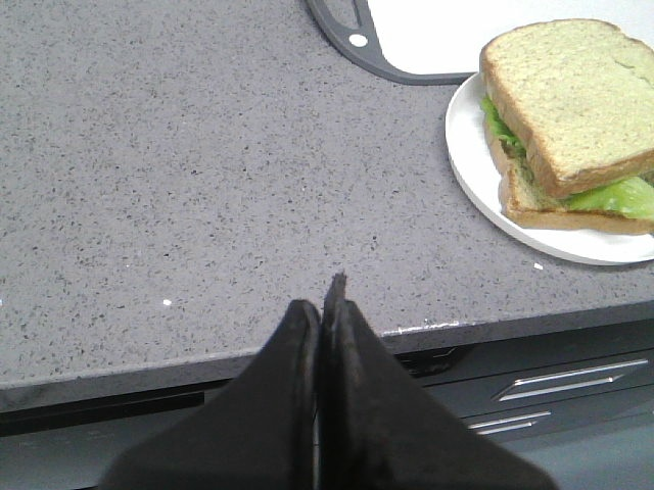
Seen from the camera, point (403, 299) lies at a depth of 30 centimeters.
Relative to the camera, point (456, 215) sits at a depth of 33 centimeters.
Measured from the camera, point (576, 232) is 33 centimeters away.
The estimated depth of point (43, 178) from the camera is 32 centimeters.
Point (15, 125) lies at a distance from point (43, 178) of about 5 centimeters.
